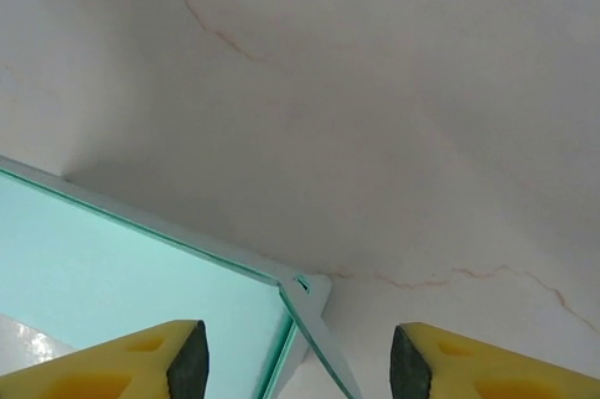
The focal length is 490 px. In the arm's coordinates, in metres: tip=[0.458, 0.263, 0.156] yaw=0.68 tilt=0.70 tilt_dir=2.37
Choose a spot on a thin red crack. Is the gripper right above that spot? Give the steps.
Thin red crack: pixel (502, 268)
Going straight down, the gripper lands at: (314, 324)
Gap right in the image ≈ 0.081 m
Gap up in the image ≈ 0.018 m
Image right, in the arm's axes = (cos(yaw), sin(yaw)) = (cos(0.68), sin(0.68)) = (0.778, 0.629)
Image up, in the arm's axes = (-sin(yaw), cos(yaw)) = (-0.629, 0.778)
Move = gap right × image right + gap up × image up = 0.081 × (0.778, 0.629) + 0.018 × (-0.629, 0.778) = (0.052, 0.065) m
Target = tip + move = (0.458, 0.263) + (0.052, 0.065) = (0.510, 0.328) m
Length of the move = √(0.052² + 0.065²) = 0.083 m
Lined up (within 0.02 m)? 0.083 ≥ 0.02, so no
